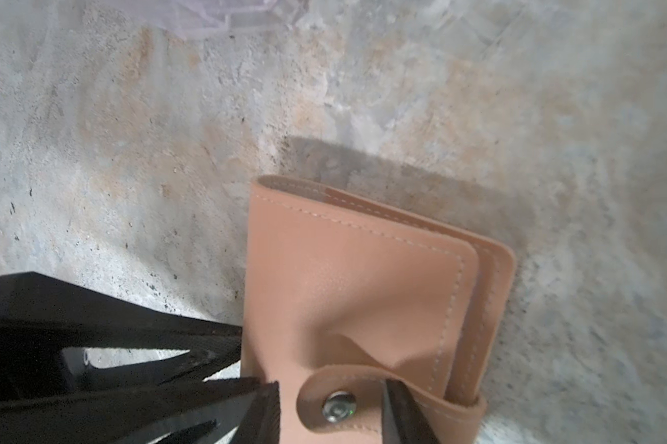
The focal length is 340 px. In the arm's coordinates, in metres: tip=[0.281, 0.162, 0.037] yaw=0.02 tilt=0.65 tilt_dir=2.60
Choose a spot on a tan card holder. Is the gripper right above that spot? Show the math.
Tan card holder: at (376, 293)
Going straight down, the gripper lands at: (329, 402)
Offset right in the image ≈ 0.012 m
Offset up in the image ≈ 0.030 m
Image right, in the arm's axes = (cos(yaw), sin(yaw)) = (cos(0.02), sin(0.02)) = (1.000, 0.020)
Image up, in the arm's axes = (-sin(yaw), cos(yaw)) = (-0.020, 1.000)
Move = offset right × image right + offset up × image up = 0.012 × (1.000, 0.020) + 0.030 × (-0.020, 1.000) = (0.011, 0.030) m
Target = tip + move = (0.281, 0.162) + (0.011, 0.030) = (0.292, 0.192) m
Length of the move = √(0.011² + 0.030²) = 0.032 m
Lined up (within 0.02 m)? 0.032 ≥ 0.02, so no
